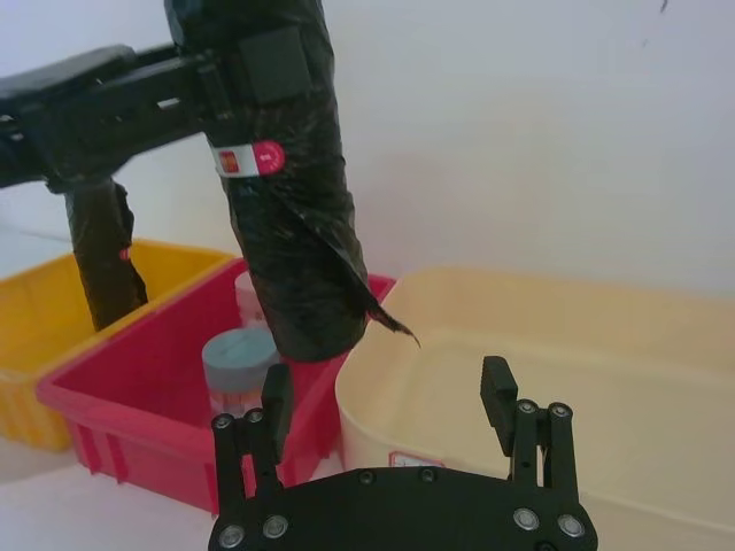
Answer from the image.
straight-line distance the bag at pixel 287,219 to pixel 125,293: 35.0 cm.
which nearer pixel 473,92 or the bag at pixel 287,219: The bag at pixel 287,219.
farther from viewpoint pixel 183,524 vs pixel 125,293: Pixel 125,293.
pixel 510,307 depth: 43.6 cm.
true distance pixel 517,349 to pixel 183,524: 31.9 cm.
